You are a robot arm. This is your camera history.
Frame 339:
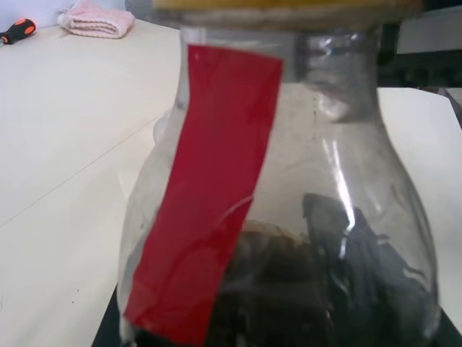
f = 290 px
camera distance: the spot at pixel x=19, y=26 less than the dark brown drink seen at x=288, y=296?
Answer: No.
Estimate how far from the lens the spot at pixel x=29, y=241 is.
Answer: About 20.5 centimeters.
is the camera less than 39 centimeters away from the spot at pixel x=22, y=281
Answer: Yes.
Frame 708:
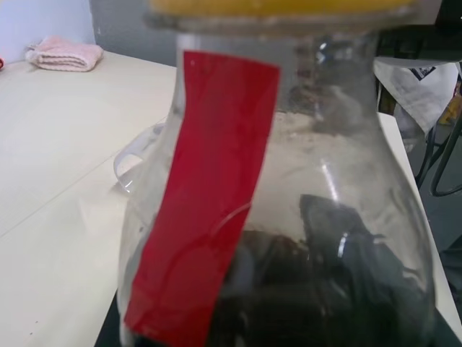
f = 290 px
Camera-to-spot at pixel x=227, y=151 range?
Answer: About 11.8 centimeters.
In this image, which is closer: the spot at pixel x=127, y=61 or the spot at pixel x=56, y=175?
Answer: The spot at pixel x=56, y=175.
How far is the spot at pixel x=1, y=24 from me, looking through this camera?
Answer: About 53.0 centimeters.
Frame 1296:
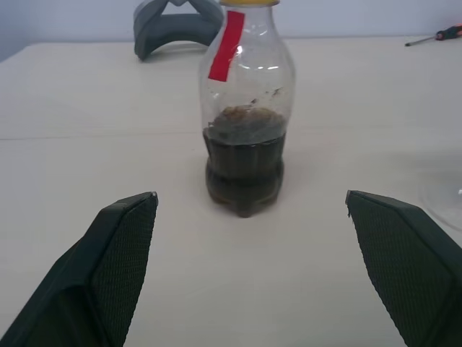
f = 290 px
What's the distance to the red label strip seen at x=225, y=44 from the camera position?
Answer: About 15.3 centimeters.
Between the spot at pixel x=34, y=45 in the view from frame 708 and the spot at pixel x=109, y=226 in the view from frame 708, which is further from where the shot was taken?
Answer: The spot at pixel x=34, y=45 in the view from frame 708.
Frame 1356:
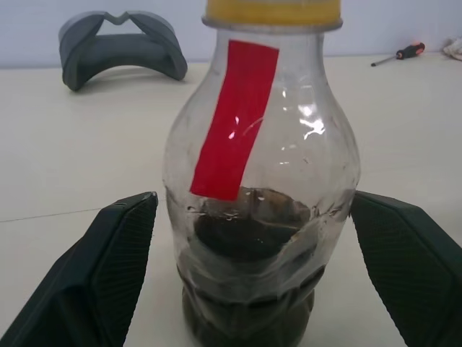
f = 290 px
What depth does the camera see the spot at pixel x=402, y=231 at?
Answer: About 7.1 centimeters.
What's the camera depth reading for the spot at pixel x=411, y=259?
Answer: About 6.7 centimeters.
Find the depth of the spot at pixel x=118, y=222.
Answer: About 7.1 centimeters.
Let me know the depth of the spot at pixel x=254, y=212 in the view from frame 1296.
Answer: About 22.0 centimeters.
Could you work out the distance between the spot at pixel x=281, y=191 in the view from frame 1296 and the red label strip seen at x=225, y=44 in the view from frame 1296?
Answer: About 12.6 centimeters.
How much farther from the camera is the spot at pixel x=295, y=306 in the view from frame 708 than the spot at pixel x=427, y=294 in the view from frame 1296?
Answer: 3.1 centimeters.
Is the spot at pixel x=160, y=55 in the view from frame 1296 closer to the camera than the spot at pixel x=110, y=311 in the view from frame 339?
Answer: No.
